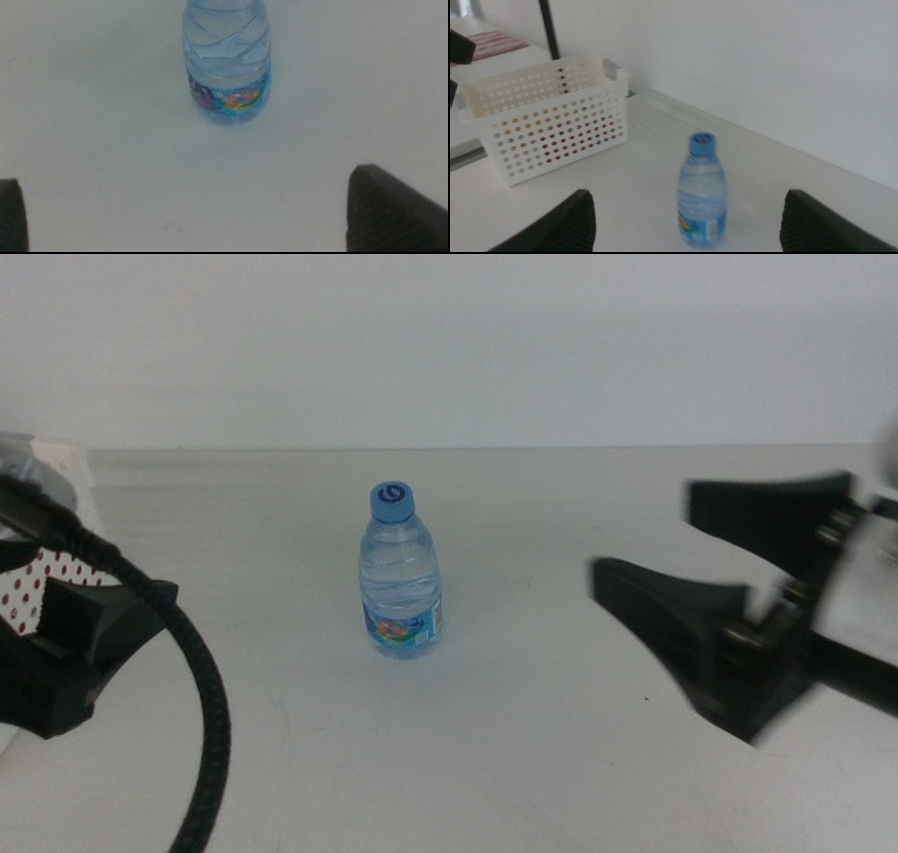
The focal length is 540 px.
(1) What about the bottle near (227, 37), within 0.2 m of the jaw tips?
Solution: No.
